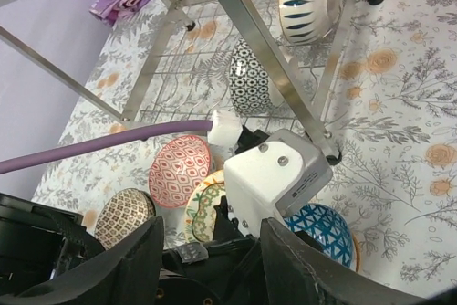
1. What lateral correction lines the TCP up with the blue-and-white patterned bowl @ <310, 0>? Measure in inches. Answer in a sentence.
To line the gripper up with the blue-and-white patterned bowl @ <310, 0>, it needs to move 4.8 inches right.
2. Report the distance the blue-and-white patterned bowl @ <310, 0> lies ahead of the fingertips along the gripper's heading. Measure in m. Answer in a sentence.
The axial distance from the jaws to the blue-and-white patterned bowl @ <310, 0> is 0.368 metres.
